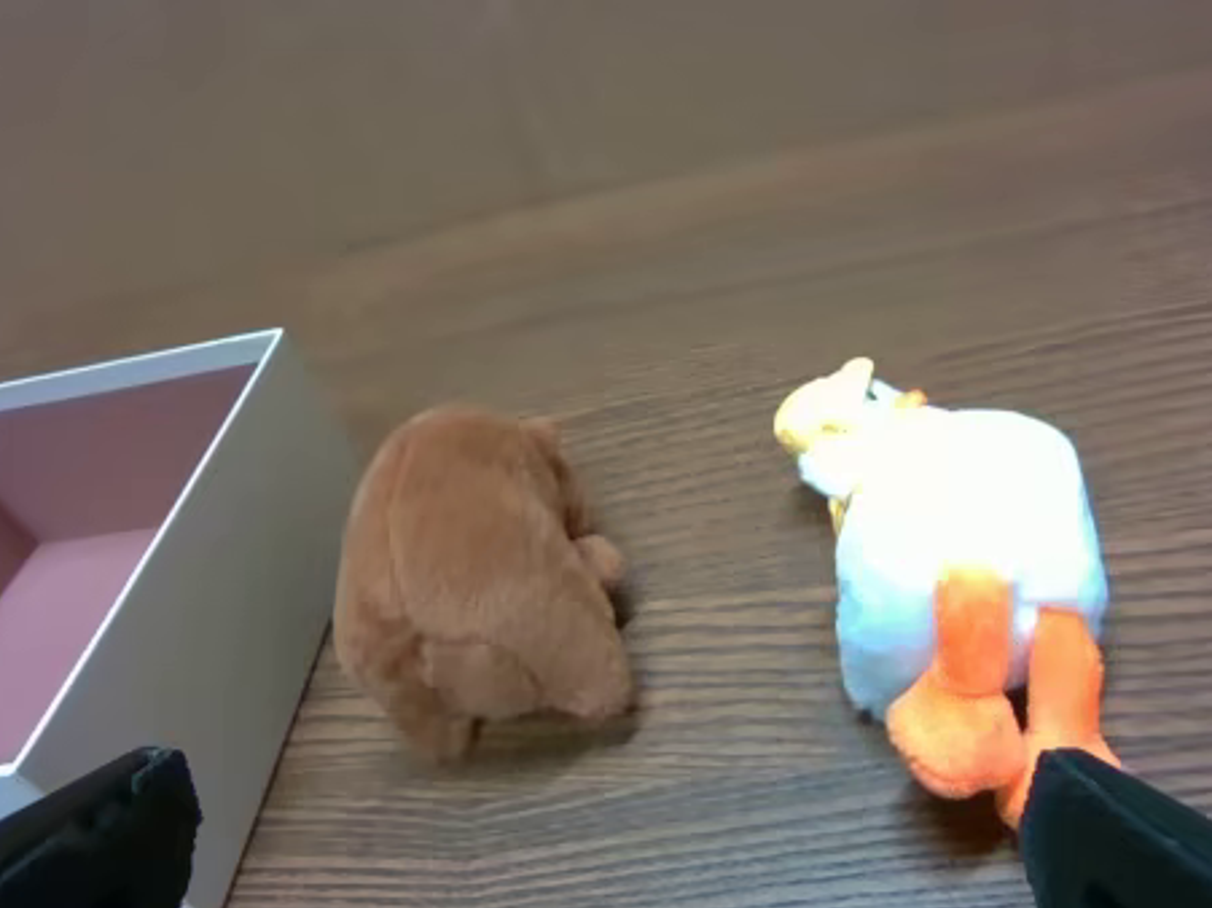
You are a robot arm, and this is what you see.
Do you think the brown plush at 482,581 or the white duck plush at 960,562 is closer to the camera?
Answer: The white duck plush is closer.
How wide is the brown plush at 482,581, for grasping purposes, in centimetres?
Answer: Around 9.8 centimetres across.
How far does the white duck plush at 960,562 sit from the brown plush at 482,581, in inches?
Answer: About 5.0 inches.
